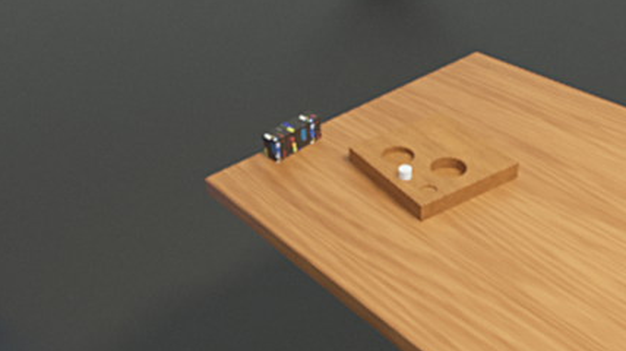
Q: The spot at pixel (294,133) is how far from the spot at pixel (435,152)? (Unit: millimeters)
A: 221
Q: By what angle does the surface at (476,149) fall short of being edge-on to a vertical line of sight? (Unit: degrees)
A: 90
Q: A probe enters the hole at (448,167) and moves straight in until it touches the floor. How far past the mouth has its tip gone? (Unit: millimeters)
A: 19
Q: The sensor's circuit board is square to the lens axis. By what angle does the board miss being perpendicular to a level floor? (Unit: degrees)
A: 35
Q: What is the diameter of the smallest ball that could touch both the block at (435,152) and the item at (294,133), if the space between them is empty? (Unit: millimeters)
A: 82
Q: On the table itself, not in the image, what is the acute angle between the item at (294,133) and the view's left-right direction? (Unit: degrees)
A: 44
